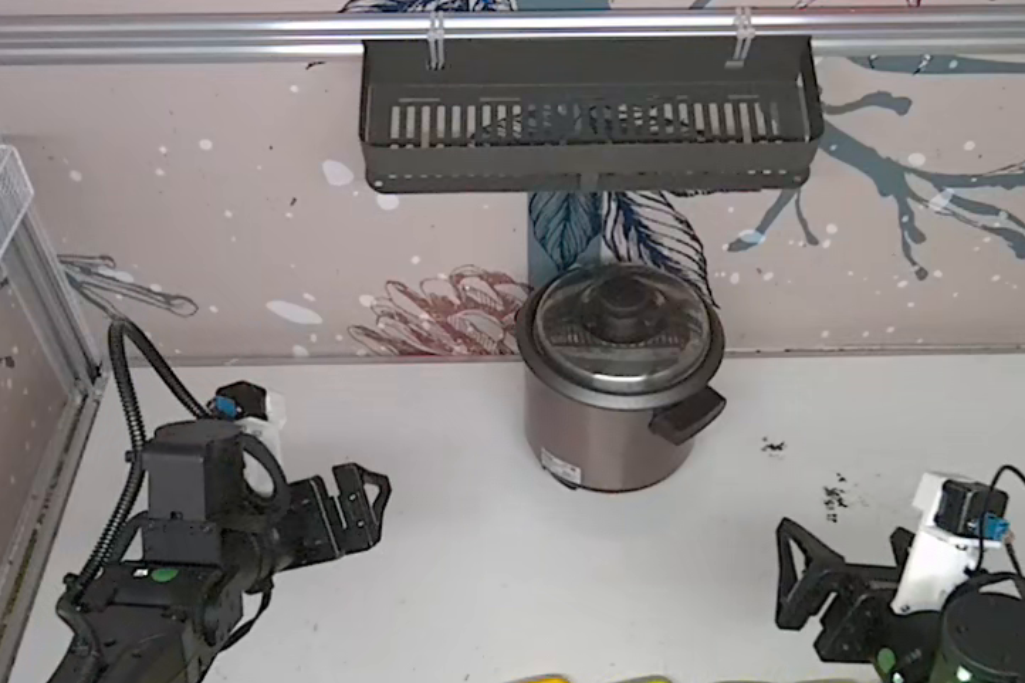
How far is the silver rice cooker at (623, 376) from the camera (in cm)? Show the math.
Physical size ≈ 25.0 cm
Edge pixels: (619, 260), (627, 491)
Size in the image = sqrt((627 - 619)^2 + (491 - 260)^2) = 231 px
Focal length ≈ 1030 px
Depth = focal length * physical size / size in the image = 1030 * 25.0 / 231 = 111.5 cm
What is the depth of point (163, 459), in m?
0.66
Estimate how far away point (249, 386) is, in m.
0.79
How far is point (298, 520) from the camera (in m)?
0.78
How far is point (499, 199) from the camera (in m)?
1.12
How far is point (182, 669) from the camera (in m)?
0.59
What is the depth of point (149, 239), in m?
1.16
